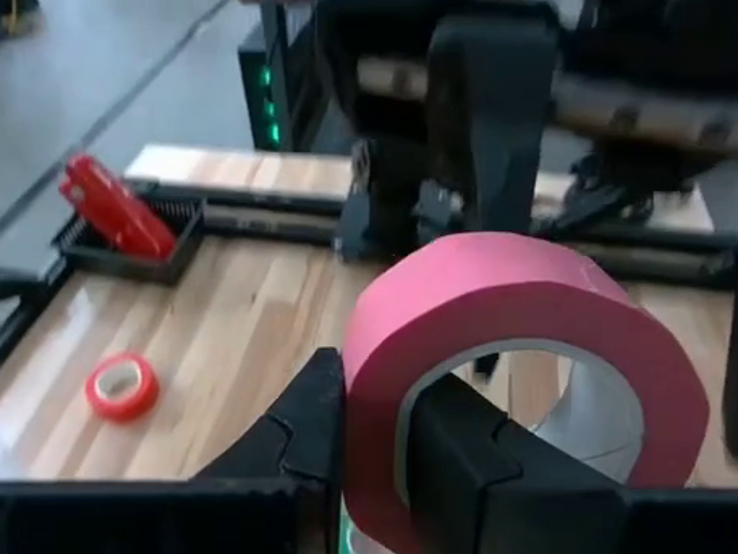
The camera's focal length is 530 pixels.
Relative to the red stapler, the pink tape roll @ <491, 287> is on the right in the image.
For the pink tape roll @ <491, 287> to get to the red roll @ <120, 391>, it must be dragged across the image to the left.
the depth move for the red stapler to reach the pink tape roll @ <491, 287>, relative to the camera, is closer
the on-screen vertical direction for getting the pink tape roll @ <491, 287> to the red stapler is up
the red roll @ <120, 391> is the destination; in depth from the camera, the pink tape roll @ <491, 287> goes farther
the on-screen vertical direction for getting the red roll @ <120, 391> to the red stapler is up
